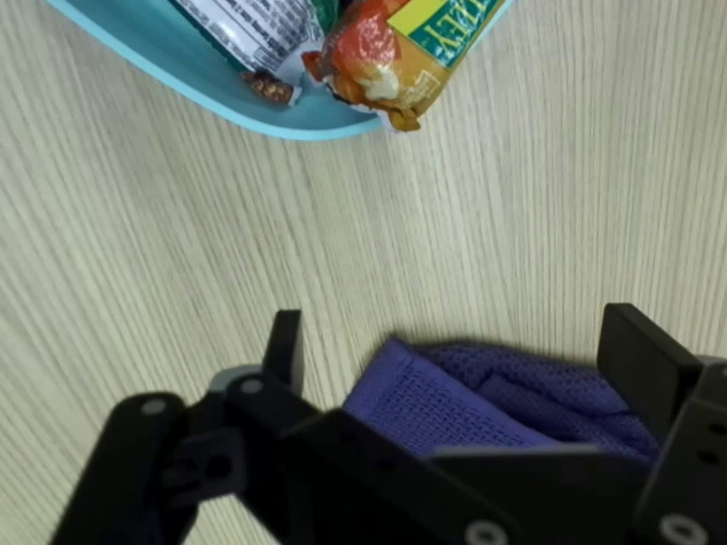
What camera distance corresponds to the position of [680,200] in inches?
11.36

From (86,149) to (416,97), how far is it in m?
0.133

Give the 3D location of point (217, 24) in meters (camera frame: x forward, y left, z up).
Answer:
(0.177, 0.047, 0.081)

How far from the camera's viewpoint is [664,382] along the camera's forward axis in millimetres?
126

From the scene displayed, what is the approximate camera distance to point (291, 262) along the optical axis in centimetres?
26.0

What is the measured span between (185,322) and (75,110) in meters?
0.106

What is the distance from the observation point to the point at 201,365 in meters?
0.279

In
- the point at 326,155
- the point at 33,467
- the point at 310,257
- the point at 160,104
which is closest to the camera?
the point at 160,104

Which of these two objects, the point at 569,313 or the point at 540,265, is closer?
the point at 540,265

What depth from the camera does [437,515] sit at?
0.242 feet

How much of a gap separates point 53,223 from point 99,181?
2.8 centimetres

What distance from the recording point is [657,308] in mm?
323

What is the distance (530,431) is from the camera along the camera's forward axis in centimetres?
28.8

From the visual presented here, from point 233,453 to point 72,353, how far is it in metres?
0.194

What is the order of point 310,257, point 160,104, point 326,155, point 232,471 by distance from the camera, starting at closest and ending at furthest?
point 232,471 → point 160,104 → point 326,155 → point 310,257

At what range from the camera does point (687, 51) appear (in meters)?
0.249

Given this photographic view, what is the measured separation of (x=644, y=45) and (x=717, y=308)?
0.173m

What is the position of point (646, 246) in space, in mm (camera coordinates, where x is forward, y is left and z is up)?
(299, -150, 14)

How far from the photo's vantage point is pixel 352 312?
28.1cm

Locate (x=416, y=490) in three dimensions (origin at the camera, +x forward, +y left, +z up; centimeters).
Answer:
(7.8, -0.7, -3.1)

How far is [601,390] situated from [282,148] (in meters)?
0.227

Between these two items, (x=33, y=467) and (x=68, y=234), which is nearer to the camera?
(x=68, y=234)

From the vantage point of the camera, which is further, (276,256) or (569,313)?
(569,313)
